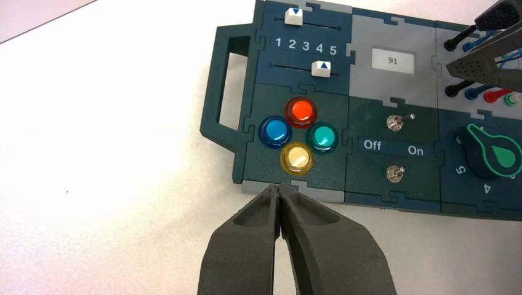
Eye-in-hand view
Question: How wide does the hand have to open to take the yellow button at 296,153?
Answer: around 3.2 cm

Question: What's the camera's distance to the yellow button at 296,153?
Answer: around 25.2 cm

